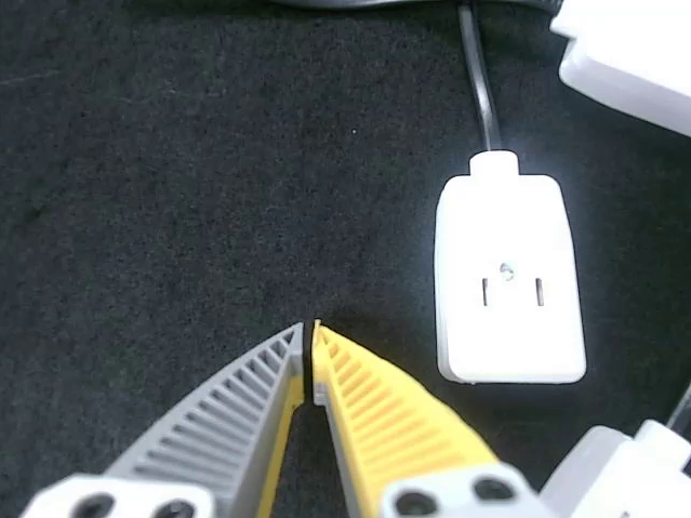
Comparing the surface at <667, 238> and the surface at <479, 288>, the more distant object is the surface at <667, 238>.
The distance from the camera to the surface at <444, 140> is 13.7 cm.
The camera sees the surface at <115, 356> at a depth of 13.4 cm.
As the crow flies, the surface at <667, 238> to the surface at <479, 288> is 6.2 cm.
The image puts the surface at <661, 153> at a depth of 13.7 cm.
